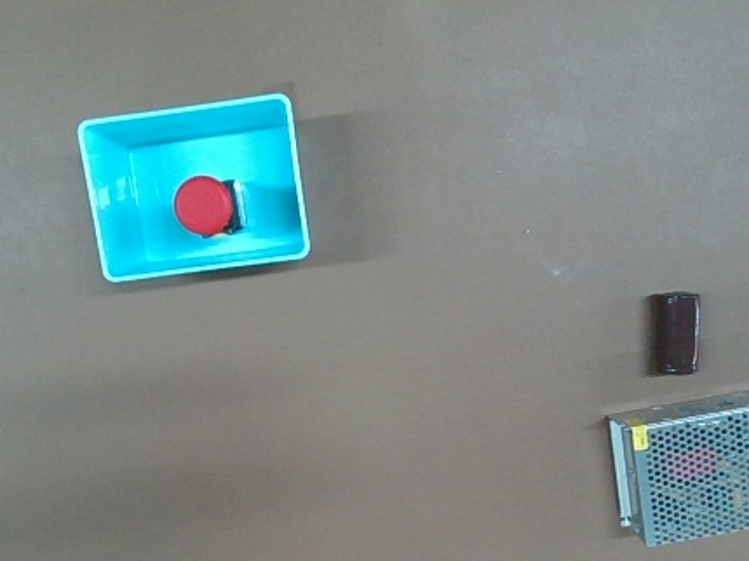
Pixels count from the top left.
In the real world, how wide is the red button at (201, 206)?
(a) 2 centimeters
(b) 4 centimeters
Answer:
b
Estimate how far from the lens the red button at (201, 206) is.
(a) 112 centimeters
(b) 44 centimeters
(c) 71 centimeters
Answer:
b
